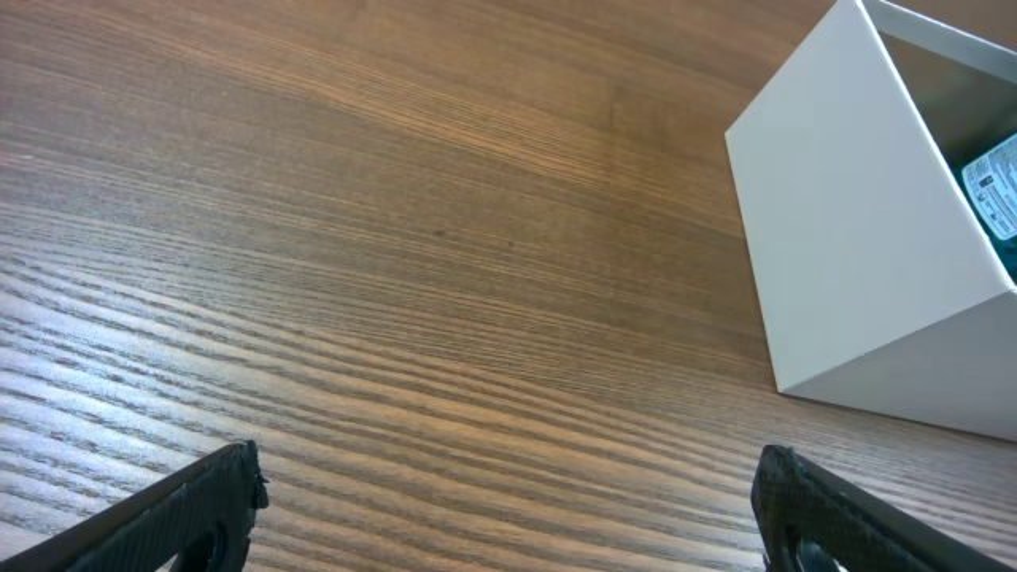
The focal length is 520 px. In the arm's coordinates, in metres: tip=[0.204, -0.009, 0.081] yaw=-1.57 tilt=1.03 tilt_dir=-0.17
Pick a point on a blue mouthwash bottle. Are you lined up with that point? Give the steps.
Blue mouthwash bottle: at (987, 180)
Going straight down, the gripper lands at: (427, 527)
Error right in the picture ≈ 0.309 m
Error up in the picture ≈ 0.196 m
Picture right, in the arm's axes = (cos(yaw), sin(yaw)) = (cos(-1.57), sin(-1.57)) = (0.001, -1.000)
Picture up, in the arm's axes = (-sin(yaw), cos(yaw)) = (1.000, 0.001)
Move = error right × picture right + error up × picture up = 0.309 × (0.001, -1.000) + 0.196 × (1.000, 0.001) = (0.196, -0.309) m
New position = tip + move = (0.204, -0.009) + (0.196, -0.309) = (0.400, -0.318) m
Distance to move = √(0.196² + (-0.309)²) = 0.366 m
Lined up (within 0.02 m)? 0.366 ≥ 0.02, so no
